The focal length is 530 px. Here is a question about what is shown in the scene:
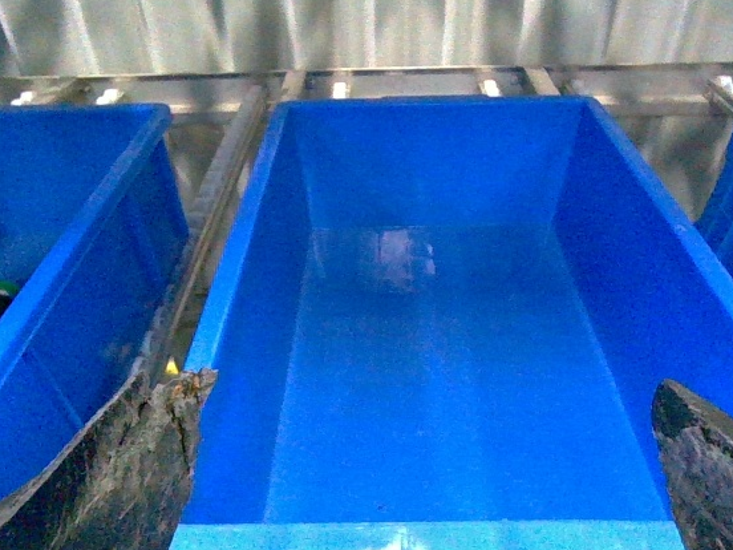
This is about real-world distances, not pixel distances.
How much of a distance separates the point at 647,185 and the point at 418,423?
30.0cm

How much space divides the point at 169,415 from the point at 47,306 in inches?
13.32

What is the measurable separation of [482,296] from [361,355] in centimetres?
16.2

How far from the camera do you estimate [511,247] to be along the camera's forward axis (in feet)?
2.230

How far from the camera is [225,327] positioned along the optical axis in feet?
1.176

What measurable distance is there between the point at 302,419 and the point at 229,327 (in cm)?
16.5

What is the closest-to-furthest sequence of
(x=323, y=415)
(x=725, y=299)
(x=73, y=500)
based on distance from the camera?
(x=73, y=500), (x=725, y=299), (x=323, y=415)

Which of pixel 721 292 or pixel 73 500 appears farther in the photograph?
pixel 721 292

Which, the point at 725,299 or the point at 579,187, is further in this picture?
the point at 579,187

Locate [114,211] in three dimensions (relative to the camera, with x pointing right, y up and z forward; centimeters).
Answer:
(-23.0, 5.8, 48.7)

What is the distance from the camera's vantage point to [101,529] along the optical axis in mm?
74

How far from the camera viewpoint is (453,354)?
54.8 centimetres

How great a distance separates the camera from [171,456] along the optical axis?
0.293 ft

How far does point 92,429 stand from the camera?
0.079 m

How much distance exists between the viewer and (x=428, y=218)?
0.714 metres

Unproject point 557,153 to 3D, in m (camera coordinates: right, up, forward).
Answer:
(0.238, 0.152, 0.651)

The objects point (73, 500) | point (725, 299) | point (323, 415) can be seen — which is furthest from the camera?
point (323, 415)

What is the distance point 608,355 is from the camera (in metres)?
0.523

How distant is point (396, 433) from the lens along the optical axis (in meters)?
0.478

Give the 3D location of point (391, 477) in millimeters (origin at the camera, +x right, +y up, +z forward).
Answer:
(21, -171, 445)

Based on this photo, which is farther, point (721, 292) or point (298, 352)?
point (298, 352)

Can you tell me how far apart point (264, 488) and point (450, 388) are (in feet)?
0.637

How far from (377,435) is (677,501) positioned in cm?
40.8
